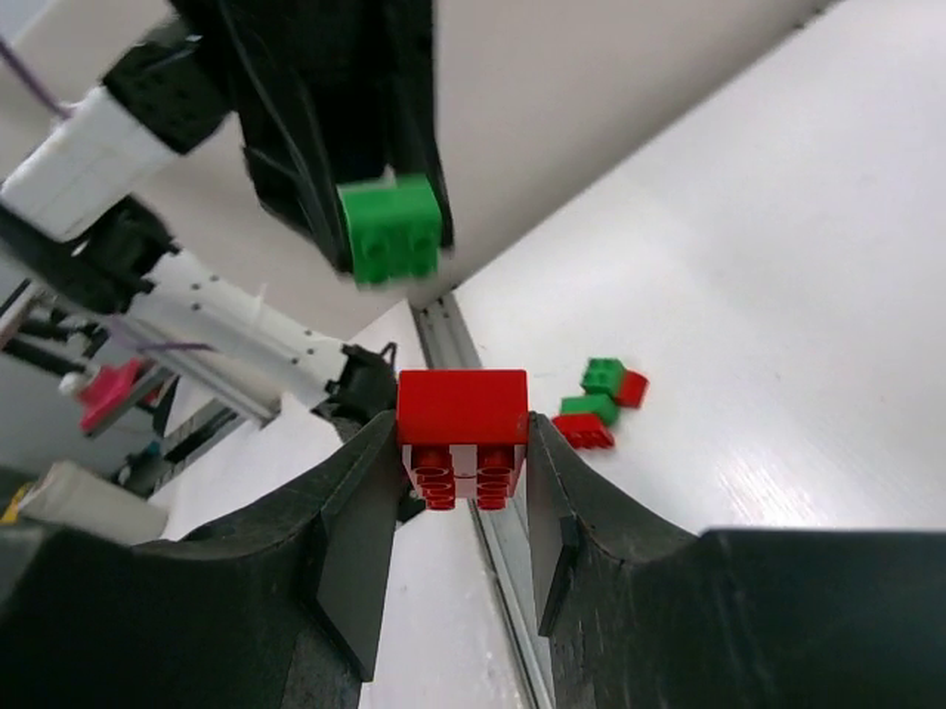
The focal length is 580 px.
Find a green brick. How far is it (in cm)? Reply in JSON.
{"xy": [599, 405], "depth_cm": 53.7}
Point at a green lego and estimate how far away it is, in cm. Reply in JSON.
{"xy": [395, 222], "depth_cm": 19.5}
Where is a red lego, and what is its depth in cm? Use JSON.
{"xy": [461, 417], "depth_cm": 13.9}
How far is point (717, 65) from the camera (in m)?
0.828
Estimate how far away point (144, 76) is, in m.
0.308
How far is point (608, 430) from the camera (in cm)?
55.2
